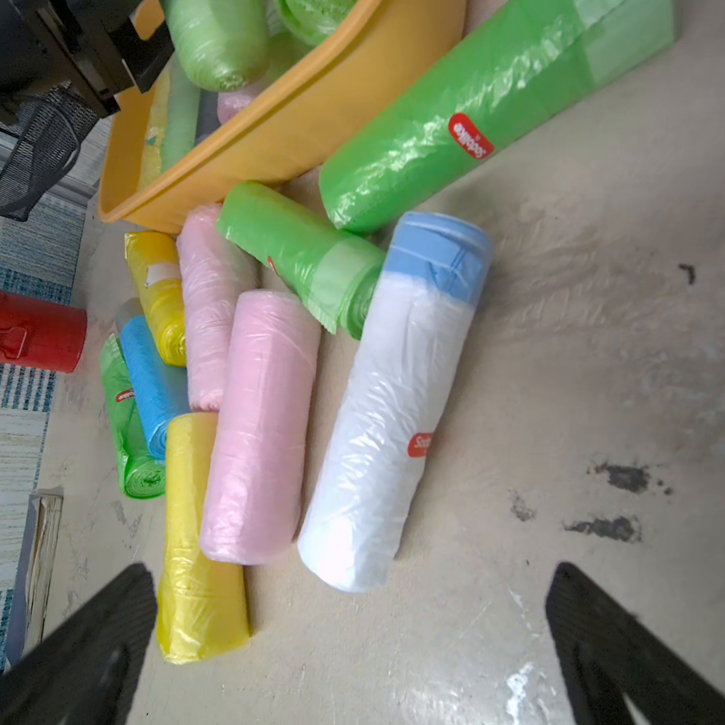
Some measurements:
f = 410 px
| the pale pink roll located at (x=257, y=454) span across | 4.9 cm |
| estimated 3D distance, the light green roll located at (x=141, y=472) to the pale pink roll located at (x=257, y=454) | 15.1 cm |
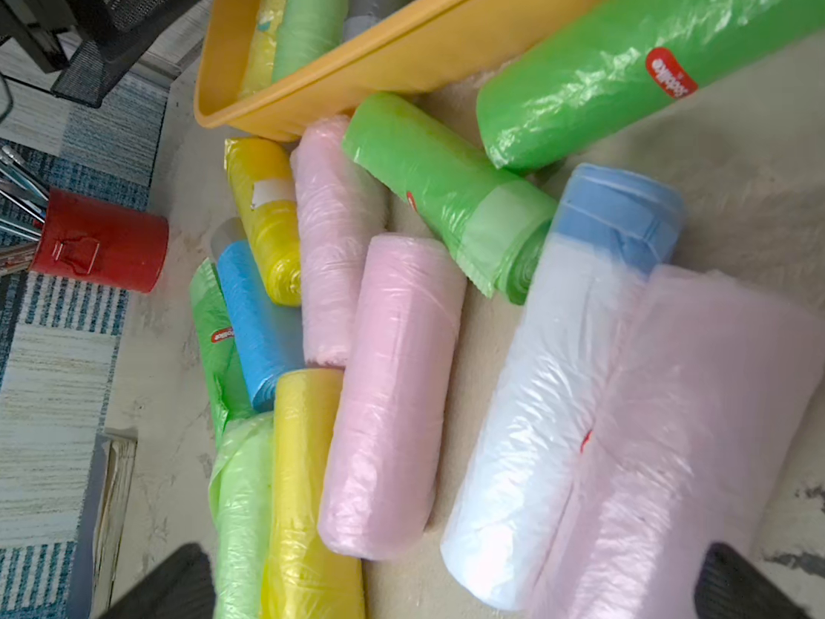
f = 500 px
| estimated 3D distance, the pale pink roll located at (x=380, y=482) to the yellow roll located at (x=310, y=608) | 7.8 cm |
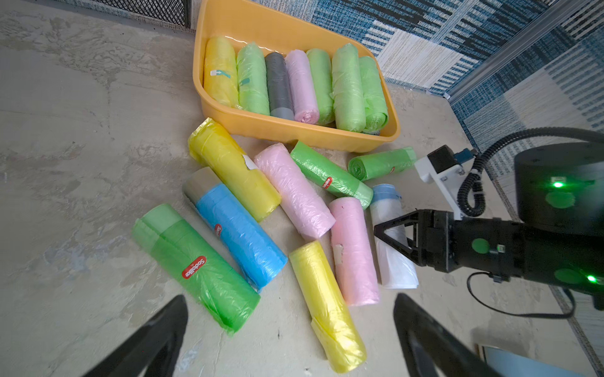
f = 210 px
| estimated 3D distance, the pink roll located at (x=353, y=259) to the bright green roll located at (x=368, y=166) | 15.2 cm |
